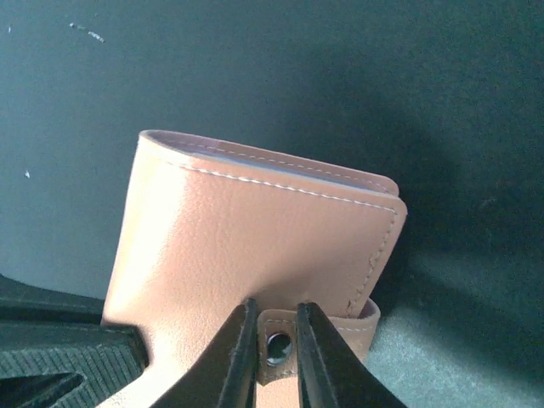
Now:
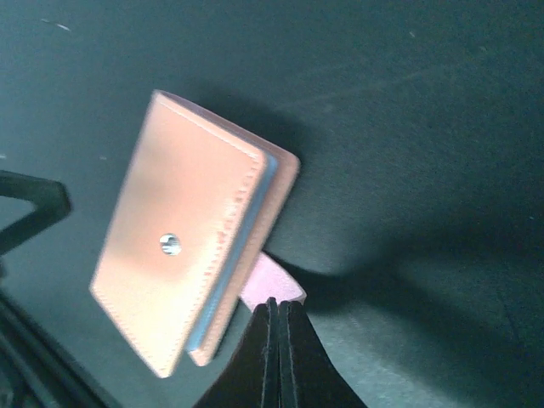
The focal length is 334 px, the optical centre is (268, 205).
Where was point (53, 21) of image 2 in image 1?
[85, 29]
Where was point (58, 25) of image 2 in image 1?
[90, 33]
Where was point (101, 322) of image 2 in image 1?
hidden
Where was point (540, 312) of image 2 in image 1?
out of view
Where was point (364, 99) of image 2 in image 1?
[543, 197]
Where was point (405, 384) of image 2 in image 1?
out of view
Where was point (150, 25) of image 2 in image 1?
[213, 49]
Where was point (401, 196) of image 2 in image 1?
out of view
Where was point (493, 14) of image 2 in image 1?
out of view
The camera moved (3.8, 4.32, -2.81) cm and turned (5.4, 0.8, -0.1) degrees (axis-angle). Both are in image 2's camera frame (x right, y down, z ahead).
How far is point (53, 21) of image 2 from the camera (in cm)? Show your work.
In image 1: (85, 29)
Lens distortion: small
Corrected for the turn = (85, 29) rotated by (-5.4, -0.8, 0.1) degrees = (87, 66)
Parallax in y = 66 - 21 = 45 px
Pixels from centre = 66 - 205 = -139 px
Depth = (focal length * move down - pixels from centre * move ahead) / parallax = (334 * 4.32 - (-139) * (-2.81)) / 45 = (1442.88 - 390.59) / 45 = 1052.29 / 45 = 23.4 cm
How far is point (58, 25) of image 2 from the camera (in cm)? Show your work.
In image 1: (90, 33)
Lens distortion: small
Corrected for the turn = (90, 33) rotated by (-5.4, -0.8, 0.1) degrees = (92, 70)
Parallax in y = 70 - 25 = 45 px
Pixels from centre = 70 - 205 = -135 px
Depth = (focal length * move down - pixels from centre * move ahead) / parallax = (334 * 4.32 - (-135) * (-2.81)) / 45 = (1442.88 - 379.35) / 45 = 1063.53 / 45 = 23.6 cm
